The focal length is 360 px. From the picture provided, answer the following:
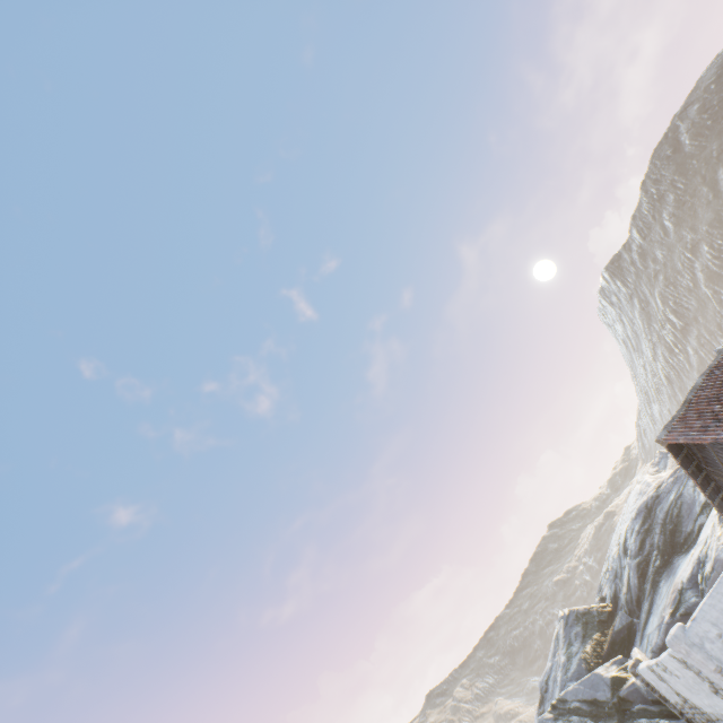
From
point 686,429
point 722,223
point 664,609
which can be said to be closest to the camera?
point 686,429

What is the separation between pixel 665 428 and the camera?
12.1m

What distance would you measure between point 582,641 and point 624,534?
314 inches

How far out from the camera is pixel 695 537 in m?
21.1

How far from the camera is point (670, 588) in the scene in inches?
773

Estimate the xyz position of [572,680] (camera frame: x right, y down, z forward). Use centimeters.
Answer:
(1246, 1887, 2138)

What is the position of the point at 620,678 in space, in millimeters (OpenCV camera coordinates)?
(12853, 15710, 17922)

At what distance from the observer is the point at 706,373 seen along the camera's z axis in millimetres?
13078

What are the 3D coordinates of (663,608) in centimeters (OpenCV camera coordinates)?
(1604, 1310, 1919)

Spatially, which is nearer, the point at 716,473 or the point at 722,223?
the point at 716,473

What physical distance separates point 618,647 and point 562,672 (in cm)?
374

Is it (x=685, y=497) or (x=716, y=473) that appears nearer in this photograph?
(x=716, y=473)

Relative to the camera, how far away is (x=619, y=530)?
2881cm

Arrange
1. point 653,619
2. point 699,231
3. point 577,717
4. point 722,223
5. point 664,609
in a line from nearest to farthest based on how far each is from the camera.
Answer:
1. point 577,717
2. point 664,609
3. point 653,619
4. point 722,223
5. point 699,231

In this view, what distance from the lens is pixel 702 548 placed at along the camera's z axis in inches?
724

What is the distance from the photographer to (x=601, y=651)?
22750mm

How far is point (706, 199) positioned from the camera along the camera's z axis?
254 ft

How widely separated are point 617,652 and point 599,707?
609cm

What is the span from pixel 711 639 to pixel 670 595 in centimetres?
1017

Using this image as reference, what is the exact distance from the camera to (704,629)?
447 inches

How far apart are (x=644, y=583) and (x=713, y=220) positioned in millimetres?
88266

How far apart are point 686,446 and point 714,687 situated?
730cm

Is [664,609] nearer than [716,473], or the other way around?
[716,473]
